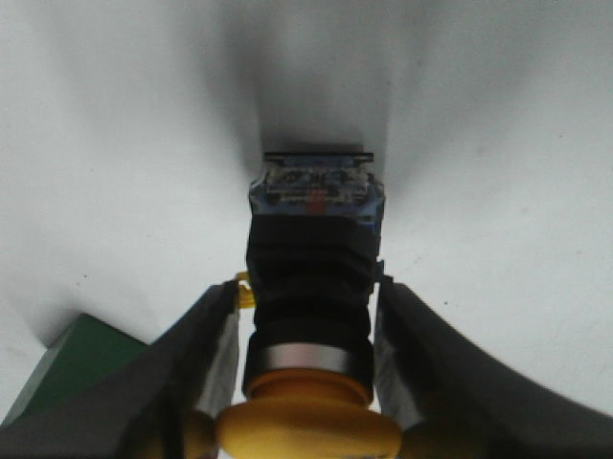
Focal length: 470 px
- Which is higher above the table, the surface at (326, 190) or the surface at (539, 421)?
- the surface at (539, 421)
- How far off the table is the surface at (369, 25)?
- roughly 0.0cm
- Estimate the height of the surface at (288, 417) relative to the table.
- roughly 8.4cm
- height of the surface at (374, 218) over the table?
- roughly 3.0cm
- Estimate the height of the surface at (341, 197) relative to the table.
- roughly 2.6cm
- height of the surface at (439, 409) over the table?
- roughly 8.1cm
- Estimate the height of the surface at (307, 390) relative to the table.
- roughly 7.3cm
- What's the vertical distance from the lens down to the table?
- roughly 12.0cm
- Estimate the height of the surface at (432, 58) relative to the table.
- roughly 0.0cm
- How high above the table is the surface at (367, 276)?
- roughly 4.3cm
